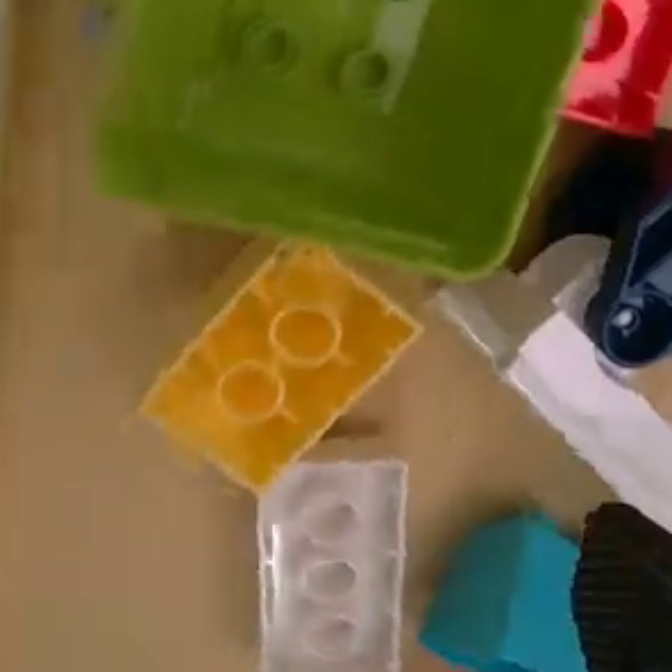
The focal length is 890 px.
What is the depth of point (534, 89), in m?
0.131
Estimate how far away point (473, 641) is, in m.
0.197
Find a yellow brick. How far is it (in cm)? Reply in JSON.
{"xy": [287, 362], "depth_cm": 16.8}
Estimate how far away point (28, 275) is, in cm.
19.0
